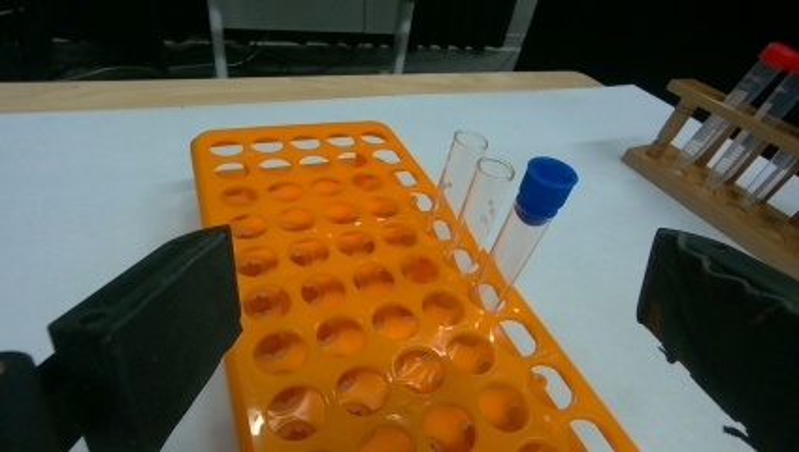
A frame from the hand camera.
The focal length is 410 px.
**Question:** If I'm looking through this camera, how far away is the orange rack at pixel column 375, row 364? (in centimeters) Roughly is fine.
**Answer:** 15

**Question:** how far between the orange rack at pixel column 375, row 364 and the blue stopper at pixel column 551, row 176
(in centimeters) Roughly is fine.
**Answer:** 9

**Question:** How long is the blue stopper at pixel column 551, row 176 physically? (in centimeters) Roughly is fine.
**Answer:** 2

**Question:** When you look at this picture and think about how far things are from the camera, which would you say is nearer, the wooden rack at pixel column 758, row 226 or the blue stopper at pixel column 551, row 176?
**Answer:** blue stopper

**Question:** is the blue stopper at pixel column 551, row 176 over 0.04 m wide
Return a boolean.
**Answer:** False

